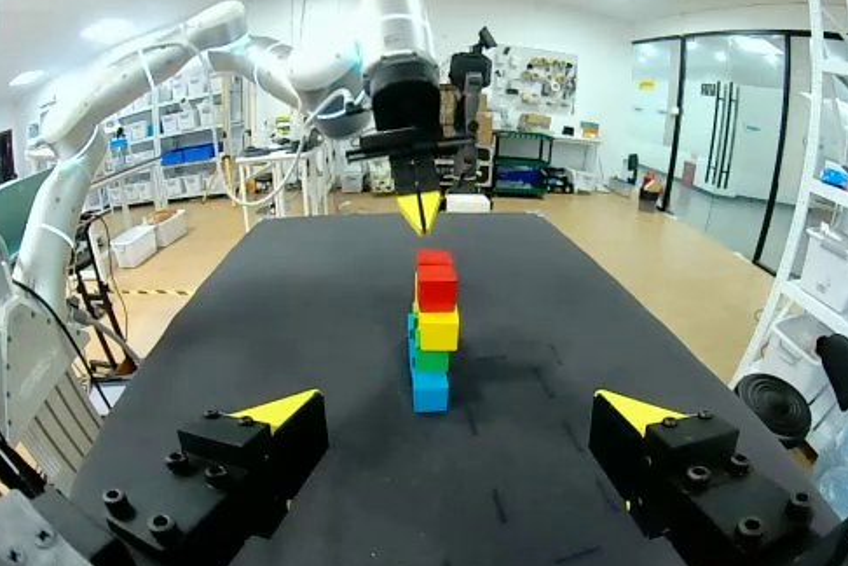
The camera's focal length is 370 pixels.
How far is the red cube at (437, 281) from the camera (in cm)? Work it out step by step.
True span ≈ 3.9 cm
Endpoints: (437, 264), (437, 311)
Span in the image = 311 − 264 = 47 px
Distance = focal length × true span ÷ span in the image = 370 × 3.9 ÷ 47 = 30.7 cm
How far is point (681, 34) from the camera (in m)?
3.343
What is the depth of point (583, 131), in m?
4.631
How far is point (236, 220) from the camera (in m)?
2.981
